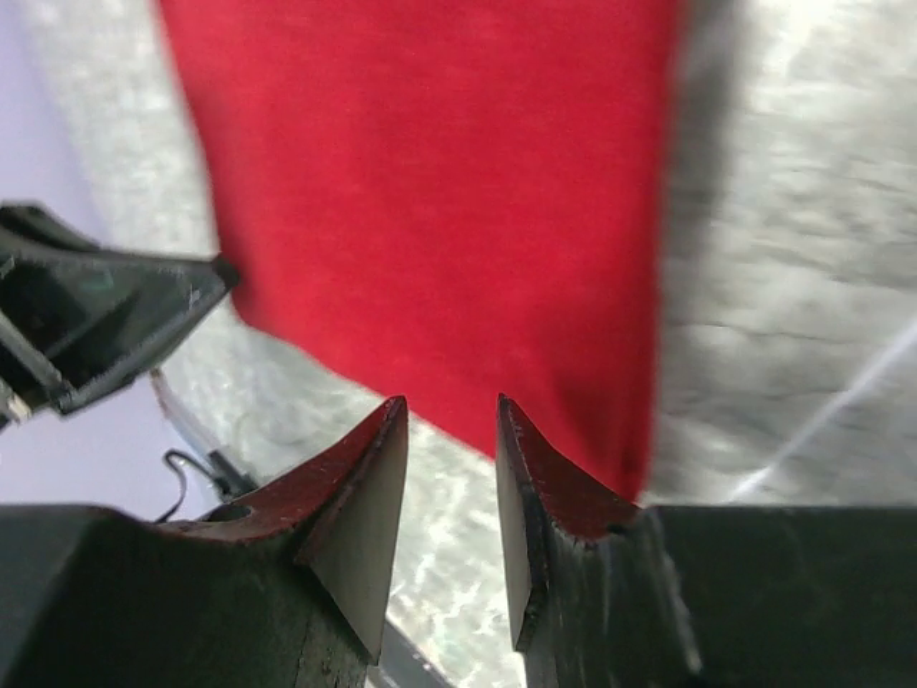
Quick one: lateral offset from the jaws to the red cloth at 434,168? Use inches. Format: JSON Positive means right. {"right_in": -0.2}
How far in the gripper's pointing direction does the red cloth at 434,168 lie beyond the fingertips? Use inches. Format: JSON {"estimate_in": 2.3}
